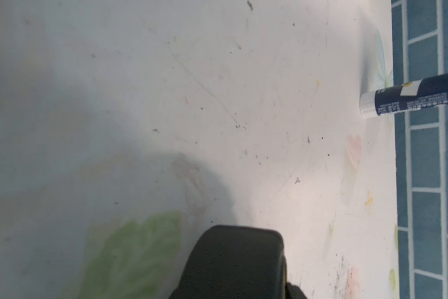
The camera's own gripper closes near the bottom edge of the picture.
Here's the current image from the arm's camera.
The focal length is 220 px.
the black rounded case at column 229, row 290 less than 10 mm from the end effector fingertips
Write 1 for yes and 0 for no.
0

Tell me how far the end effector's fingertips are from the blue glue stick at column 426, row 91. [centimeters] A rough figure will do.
24

